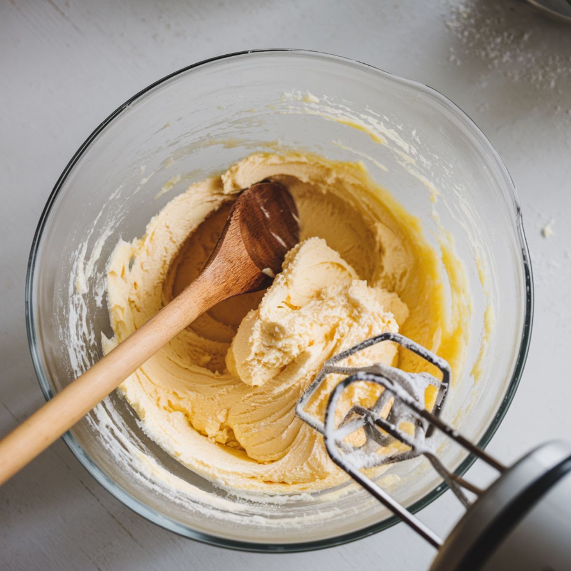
### Verify: width of the pale yellow batter > 10 cm?
a. No b. Yes
b

### Width of the bowl rim please.
a. 23.3 cm b. 43.6 cm
a

### Estimate how far from the lens the bowl rim is.
a. 181.8 cm b. 57.3 cm c. 32.1 cm d. 102.0 cm
c

### I need the width of the glass mixing bowl.
a. 35.1 cm b. 24.8 cm c. 49.8 cm
b

### Now find how far the glass mixing bowl located at (214, 142) is from the bowl rim located at (322, 541).
a. 7.6 cm b. 12.3 cm c. 20.0 cm
c

